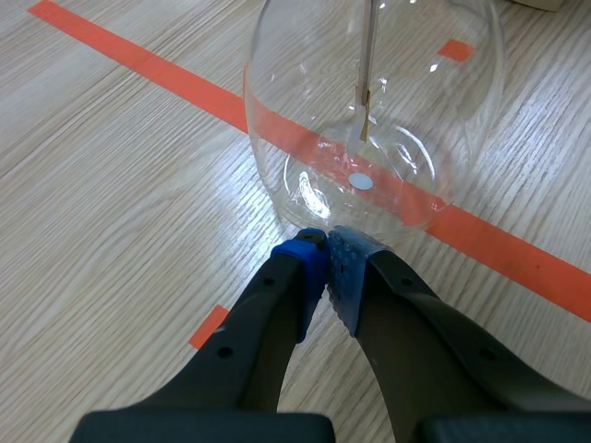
Input: Determine whether pixel <226, 237> is located at a distance greater than 40 cm from the camera.
Output: no
Input: In three-dimensional space, how far apart are pixel <506, 247> and pixel <560, 109> in centimeters?
Output: 9.3
Input: What distance separates pixel <506, 247> from the camera in centimeters?
Output: 15.8
Input: Of pixel <98, 80> and pixel <560, 109>, which is a longer way from the camera?
Output: pixel <98, 80>
